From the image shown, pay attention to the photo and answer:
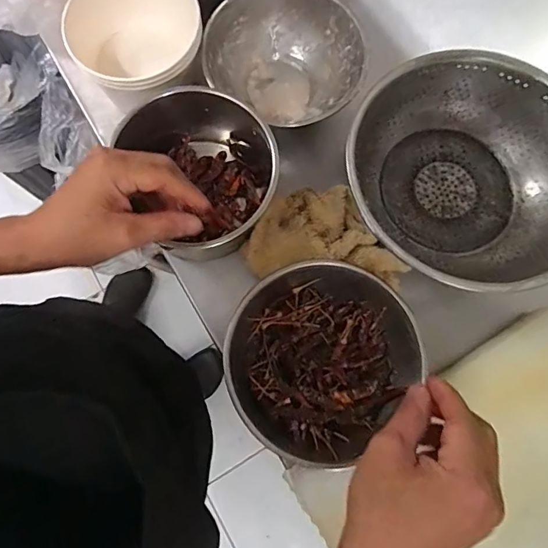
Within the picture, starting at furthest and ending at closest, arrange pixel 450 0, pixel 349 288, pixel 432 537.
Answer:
1. pixel 450 0
2. pixel 349 288
3. pixel 432 537

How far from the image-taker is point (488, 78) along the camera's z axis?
1.525ft

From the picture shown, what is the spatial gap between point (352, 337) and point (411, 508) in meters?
0.186

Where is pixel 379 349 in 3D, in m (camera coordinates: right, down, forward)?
(0.098, 0.068, 0.463)

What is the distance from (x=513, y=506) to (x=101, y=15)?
625 mm

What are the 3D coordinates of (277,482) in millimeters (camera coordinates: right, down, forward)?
(1, 517, 1240)

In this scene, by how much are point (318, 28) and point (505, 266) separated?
1.057 ft

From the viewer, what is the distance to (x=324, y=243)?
0.450 metres

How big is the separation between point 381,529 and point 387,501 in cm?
1.6

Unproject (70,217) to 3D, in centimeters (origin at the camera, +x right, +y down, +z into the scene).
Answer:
(-13.9, -3.9, 29.7)

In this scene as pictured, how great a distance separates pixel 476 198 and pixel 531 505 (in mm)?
282

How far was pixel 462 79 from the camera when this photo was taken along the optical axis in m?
0.468

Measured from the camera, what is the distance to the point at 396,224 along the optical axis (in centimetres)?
48.5

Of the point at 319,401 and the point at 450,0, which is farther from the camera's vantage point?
the point at 450,0

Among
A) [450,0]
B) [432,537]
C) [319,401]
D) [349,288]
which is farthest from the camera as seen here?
[450,0]

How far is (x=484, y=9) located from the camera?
1.888ft

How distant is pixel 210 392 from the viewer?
1.308m

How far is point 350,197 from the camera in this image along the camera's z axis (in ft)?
1.665

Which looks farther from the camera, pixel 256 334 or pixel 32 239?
pixel 256 334

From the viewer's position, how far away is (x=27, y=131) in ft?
2.759

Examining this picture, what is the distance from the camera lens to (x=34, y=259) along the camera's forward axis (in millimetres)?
302

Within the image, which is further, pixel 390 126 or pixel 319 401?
pixel 390 126

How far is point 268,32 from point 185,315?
967mm
